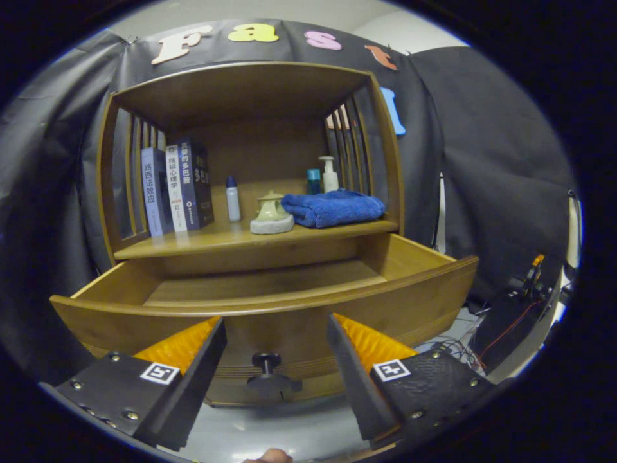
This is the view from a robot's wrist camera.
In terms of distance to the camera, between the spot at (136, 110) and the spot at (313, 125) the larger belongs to the spot at (313, 125).
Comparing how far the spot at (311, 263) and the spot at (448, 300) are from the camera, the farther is the spot at (311, 263).
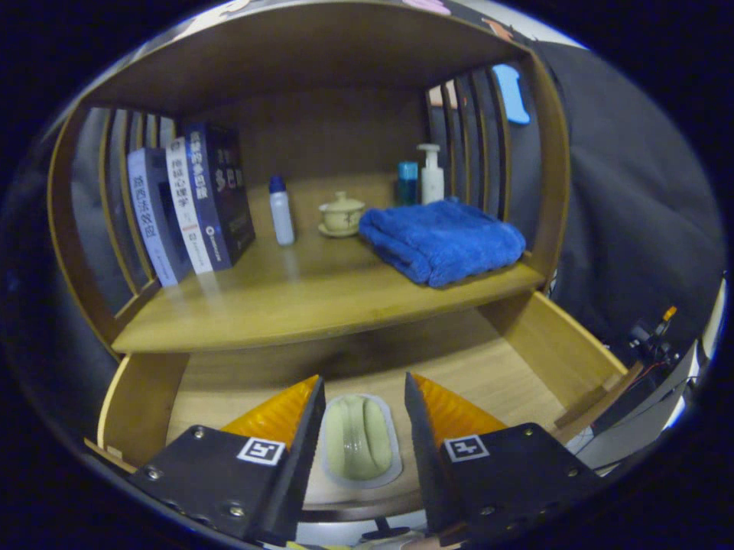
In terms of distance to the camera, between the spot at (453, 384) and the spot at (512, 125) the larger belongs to the spot at (512, 125).
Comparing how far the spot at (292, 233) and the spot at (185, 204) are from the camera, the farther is the spot at (292, 233).
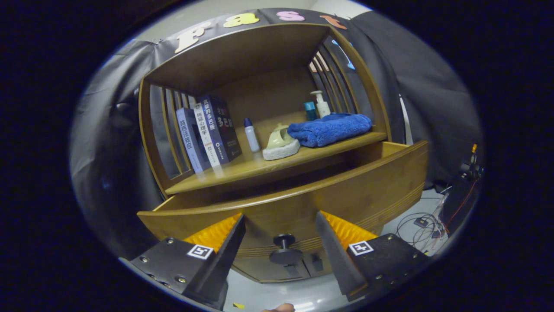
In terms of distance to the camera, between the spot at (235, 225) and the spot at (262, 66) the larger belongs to the spot at (262, 66).
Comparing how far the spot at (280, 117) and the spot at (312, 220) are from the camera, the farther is the spot at (280, 117).
